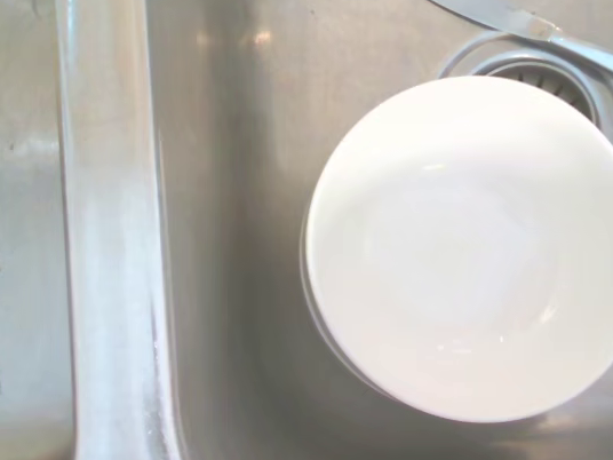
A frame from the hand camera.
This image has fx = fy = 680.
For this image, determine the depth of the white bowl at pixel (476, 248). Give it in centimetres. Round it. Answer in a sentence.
From where the picture was taken, the white bowl at pixel (476, 248) is about 35 cm away.
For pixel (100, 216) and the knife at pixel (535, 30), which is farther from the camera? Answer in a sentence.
As for pixel (100, 216) and the knife at pixel (535, 30), the farther away is the knife at pixel (535, 30).
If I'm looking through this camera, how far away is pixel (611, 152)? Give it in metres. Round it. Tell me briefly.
From the lens, pixel (611, 152) is about 0.32 m away.
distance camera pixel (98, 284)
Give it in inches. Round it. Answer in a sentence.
In this image, the depth of pixel (98, 284) is roughly 9 in.
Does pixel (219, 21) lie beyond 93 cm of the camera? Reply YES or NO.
NO.
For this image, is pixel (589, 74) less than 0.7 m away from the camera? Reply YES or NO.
YES.
